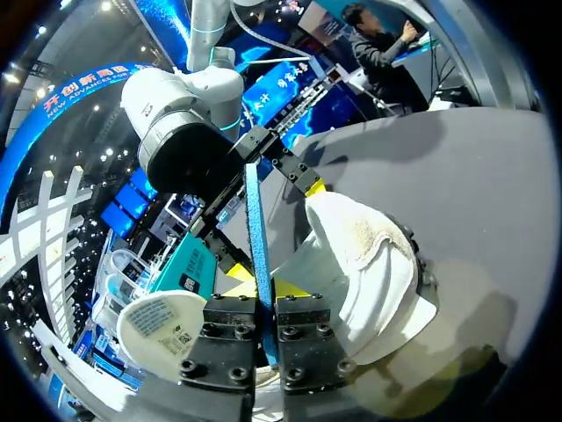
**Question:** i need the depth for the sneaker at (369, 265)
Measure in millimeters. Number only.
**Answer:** 79

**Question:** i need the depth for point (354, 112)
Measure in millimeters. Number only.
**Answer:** 2132

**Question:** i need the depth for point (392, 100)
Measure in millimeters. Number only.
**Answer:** 1012

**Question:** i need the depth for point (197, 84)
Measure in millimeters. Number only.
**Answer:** 228

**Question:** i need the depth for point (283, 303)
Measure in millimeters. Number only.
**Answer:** 81

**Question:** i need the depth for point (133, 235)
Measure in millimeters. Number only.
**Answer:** 4840

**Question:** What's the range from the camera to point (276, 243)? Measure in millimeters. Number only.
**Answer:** 370

